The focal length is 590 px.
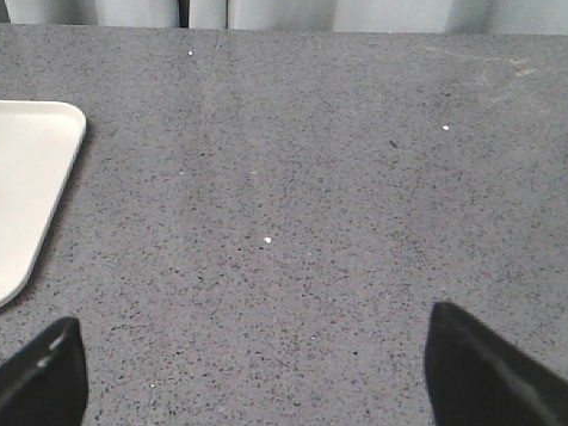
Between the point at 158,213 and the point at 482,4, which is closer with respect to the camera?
the point at 158,213

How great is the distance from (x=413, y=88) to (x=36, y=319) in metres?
0.39

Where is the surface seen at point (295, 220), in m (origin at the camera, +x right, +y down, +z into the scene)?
(0.008, 0.005, 0.438)

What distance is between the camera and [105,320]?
0.37 m

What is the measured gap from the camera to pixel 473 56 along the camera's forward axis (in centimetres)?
60.6

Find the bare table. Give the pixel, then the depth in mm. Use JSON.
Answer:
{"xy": [350, 185], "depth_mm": 467}

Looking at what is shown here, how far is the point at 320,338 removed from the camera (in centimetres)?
36.9

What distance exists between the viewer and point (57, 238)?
415 millimetres

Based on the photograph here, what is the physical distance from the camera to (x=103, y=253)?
40.8 centimetres

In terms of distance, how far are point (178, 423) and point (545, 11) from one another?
577 mm

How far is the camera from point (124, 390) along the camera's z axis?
33.9 centimetres

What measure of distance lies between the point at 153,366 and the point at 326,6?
0.46 m

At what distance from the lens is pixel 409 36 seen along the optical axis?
63.1cm

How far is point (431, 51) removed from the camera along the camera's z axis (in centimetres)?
61.1

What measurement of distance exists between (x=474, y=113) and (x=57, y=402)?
50.5 cm

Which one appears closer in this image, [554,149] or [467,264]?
[467,264]

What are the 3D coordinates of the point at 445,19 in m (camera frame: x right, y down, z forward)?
(0.172, -0.206, 0.633)

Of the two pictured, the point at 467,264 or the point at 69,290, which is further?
the point at 467,264
